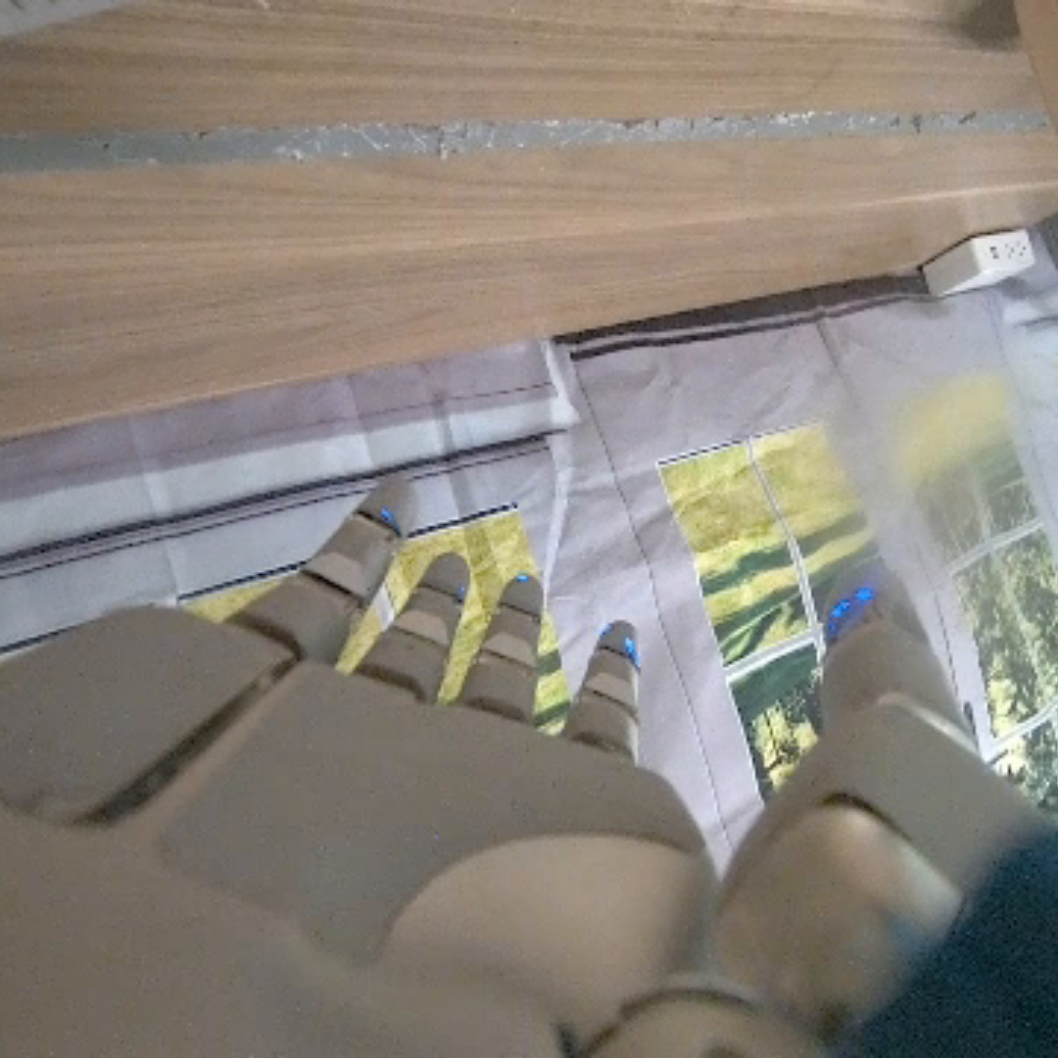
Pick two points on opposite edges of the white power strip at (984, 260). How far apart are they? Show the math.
Real span ≈ 15.0 cm
Edges: (926, 280), (1029, 245)
Span in pixels = √((1029 - 926)² + (280 - 245)²) = 109 px
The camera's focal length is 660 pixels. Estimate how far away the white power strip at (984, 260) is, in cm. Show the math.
Depth = focal length · real span / span in pixels = 660 · 15.0 / 109 = 90.8 cm
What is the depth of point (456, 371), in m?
0.559
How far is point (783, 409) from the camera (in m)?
0.717
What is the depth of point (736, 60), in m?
0.318
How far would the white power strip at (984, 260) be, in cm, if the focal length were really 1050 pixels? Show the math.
Depth = focal length · real span / span in pixels = 1050 · 15.0 / 109 = 144.5 cm
